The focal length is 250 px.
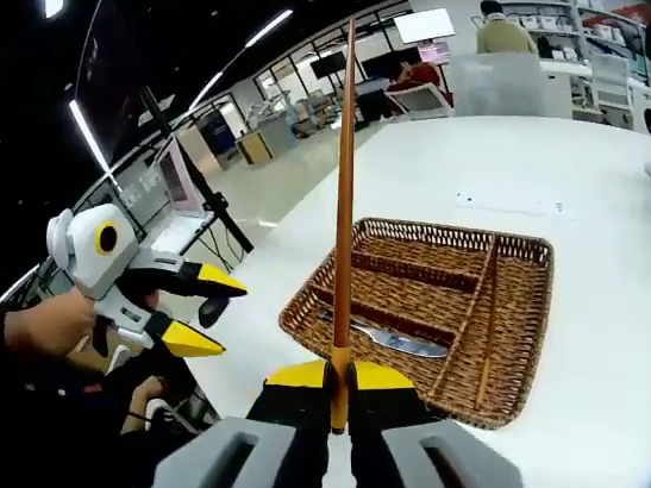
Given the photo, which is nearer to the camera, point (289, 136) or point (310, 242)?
point (310, 242)

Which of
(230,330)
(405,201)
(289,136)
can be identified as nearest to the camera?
(230,330)

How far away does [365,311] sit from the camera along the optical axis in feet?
1.123

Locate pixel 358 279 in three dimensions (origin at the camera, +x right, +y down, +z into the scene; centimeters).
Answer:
(5.8, 6.1, 43.0)

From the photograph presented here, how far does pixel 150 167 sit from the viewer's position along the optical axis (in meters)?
5.006

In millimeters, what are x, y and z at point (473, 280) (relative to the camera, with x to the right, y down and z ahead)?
(194, 47, 288)

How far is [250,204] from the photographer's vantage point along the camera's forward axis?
11.465 feet

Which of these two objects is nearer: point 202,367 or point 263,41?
point 202,367

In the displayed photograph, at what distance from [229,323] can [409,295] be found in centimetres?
37.9

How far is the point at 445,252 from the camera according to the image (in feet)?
1.257

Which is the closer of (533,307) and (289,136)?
(533,307)

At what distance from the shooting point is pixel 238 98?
5564 millimetres

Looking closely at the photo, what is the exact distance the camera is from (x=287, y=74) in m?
5.236

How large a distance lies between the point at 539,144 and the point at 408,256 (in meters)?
0.591

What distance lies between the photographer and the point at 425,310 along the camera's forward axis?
324 millimetres

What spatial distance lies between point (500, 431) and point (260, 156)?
546.1cm

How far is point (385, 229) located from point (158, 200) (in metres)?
6.527

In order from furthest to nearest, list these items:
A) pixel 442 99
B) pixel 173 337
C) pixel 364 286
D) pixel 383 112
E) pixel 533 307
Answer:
pixel 383 112
pixel 442 99
pixel 364 286
pixel 533 307
pixel 173 337

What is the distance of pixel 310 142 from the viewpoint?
4.825m

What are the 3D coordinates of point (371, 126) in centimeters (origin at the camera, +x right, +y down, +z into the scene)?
(79.2, -205.6, 400.5)

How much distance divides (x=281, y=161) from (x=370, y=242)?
14.816 feet

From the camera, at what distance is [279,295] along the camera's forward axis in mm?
499

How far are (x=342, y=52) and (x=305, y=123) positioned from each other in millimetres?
2076
